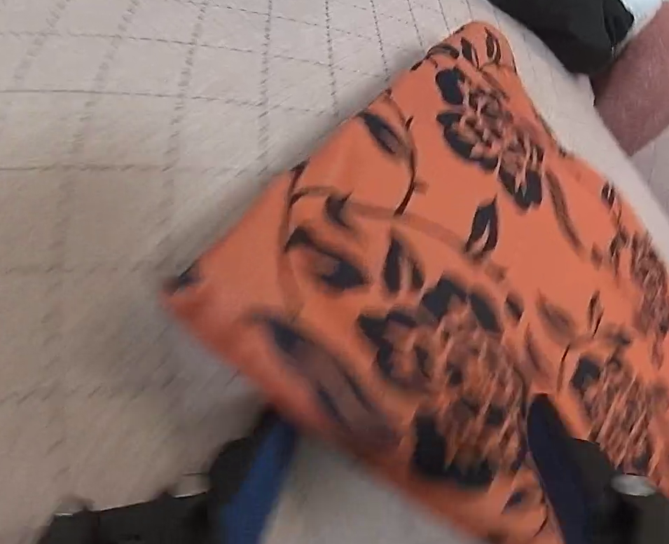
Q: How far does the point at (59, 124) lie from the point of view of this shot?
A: 10.8 centimeters
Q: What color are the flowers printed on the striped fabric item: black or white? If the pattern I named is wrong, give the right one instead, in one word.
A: Floral
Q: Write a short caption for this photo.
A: Gripper reaching for a patterned cushion
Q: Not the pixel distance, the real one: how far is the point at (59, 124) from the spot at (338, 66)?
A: 11.9 centimeters
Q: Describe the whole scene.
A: An orange fabric item with dark flowers, leaves and curling stems lies on a pale surface stitched in a grid of lines. Parts of a black and blue gripper reach in from the bottom edge, and the nearer part of the picture is blurry. A black item and something reddish-pink are partly visible in the top right corner.
